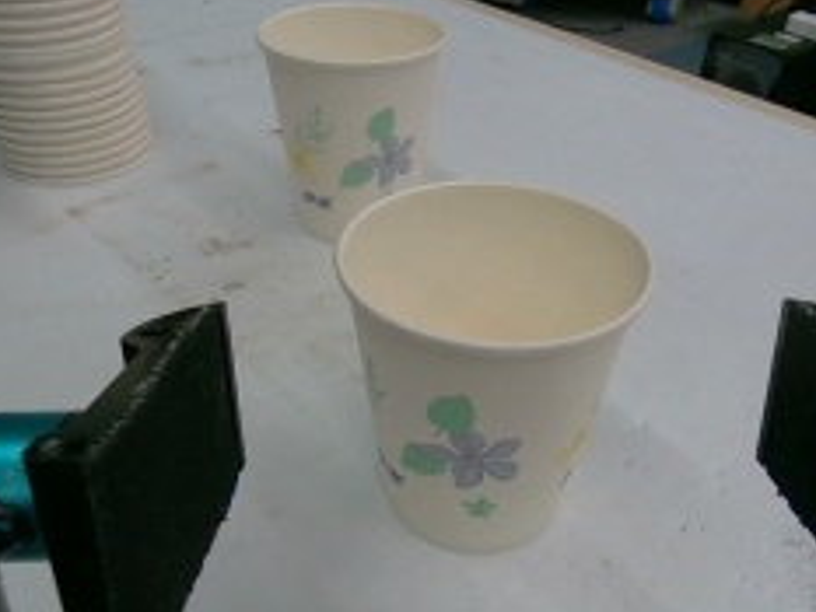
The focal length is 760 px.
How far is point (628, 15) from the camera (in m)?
2.69
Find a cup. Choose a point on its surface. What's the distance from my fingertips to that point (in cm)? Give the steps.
Where the fingertips would meet: pixel (500, 449), depth ≈ 11.2 cm
Cup: pixel (495, 274), depth ≈ 21.1 cm
Forward = object depth − fingertip depth = 21.1 − 11.2 = 9.9 cm
Right of the fingertips ≈ 0.7 cm
Down from the fingertips ≈ -4.1 cm
Total distance = √(forward² + right² + down²) = √(9.9² + 0.7² + (-4.1)²) = 10.7 cm
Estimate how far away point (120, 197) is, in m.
0.35
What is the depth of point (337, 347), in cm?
27.2
